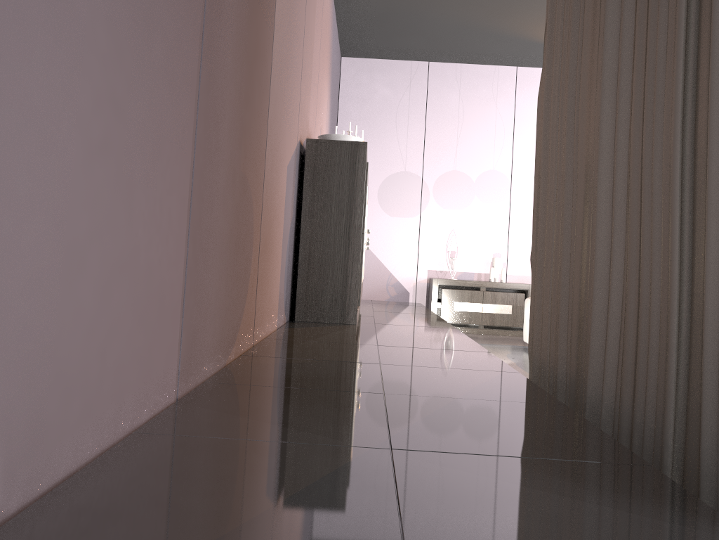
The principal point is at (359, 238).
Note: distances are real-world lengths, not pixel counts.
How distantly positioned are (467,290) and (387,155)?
1755mm

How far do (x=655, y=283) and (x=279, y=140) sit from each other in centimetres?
182

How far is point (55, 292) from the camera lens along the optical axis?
0.88 meters

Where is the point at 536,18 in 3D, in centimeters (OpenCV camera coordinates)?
(162, -202, 571)

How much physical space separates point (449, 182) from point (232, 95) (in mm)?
5309

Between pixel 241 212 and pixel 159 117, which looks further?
pixel 241 212

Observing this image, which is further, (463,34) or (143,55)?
(463,34)

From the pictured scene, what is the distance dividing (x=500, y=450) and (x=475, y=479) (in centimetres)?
20

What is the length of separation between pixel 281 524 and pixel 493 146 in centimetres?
657

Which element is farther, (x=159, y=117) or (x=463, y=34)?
(x=463, y=34)

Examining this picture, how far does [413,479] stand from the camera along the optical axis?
3.37 ft

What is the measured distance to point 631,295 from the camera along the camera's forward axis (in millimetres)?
1684

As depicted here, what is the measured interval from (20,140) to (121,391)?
21.7 inches

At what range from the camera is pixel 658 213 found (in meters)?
1.58

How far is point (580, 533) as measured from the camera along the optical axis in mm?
851

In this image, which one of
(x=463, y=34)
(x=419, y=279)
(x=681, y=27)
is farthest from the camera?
(x=419, y=279)

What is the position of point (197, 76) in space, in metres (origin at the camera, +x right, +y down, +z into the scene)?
(-0.39, -0.40, 1.52)

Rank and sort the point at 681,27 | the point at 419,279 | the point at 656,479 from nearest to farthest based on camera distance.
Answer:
the point at 656,479 → the point at 681,27 → the point at 419,279

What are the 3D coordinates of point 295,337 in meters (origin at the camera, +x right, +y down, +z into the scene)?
(-0.29, 0.45, 2.83)

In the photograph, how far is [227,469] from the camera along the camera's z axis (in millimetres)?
1022

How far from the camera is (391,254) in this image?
22.9 ft

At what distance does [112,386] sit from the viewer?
3.63ft

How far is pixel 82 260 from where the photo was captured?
96 centimetres
